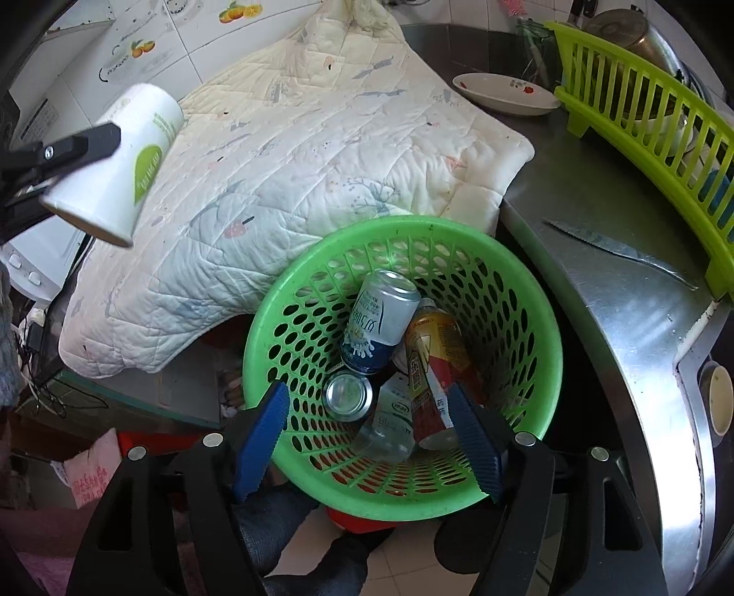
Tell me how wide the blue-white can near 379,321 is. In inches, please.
2.4in.

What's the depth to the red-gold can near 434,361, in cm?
26.5cm.

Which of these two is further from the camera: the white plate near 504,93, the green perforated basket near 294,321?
The white plate.

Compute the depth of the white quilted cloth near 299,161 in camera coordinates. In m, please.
0.299m.

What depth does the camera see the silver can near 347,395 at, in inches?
12.8in.

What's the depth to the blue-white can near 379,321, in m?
0.291m.

